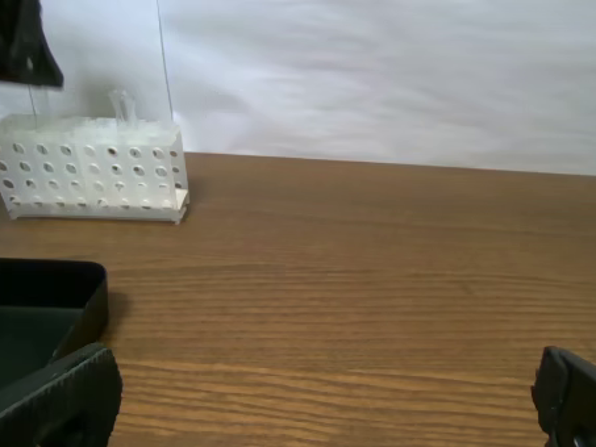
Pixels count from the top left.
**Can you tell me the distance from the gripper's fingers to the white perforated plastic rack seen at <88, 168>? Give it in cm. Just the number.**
42.5

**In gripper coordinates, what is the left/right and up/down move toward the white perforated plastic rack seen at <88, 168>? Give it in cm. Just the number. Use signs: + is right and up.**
[-24.7, -6.8]

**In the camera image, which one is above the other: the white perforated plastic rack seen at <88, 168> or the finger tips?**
the white perforated plastic rack seen at <88, 168>

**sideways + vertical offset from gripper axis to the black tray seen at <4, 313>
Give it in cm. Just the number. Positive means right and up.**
[-25.5, -13.5]

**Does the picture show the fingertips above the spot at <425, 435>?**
yes

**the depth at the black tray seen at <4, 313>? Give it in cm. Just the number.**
33.4

